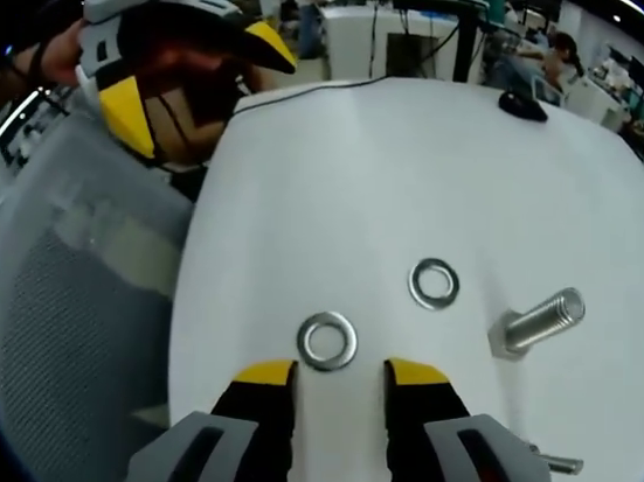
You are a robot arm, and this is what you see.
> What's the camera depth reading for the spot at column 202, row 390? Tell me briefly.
0.128 metres or so.
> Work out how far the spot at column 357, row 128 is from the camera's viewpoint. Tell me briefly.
Estimated at 0.255 metres.
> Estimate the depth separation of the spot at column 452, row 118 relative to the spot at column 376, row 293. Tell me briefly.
Close to 0.107 metres.
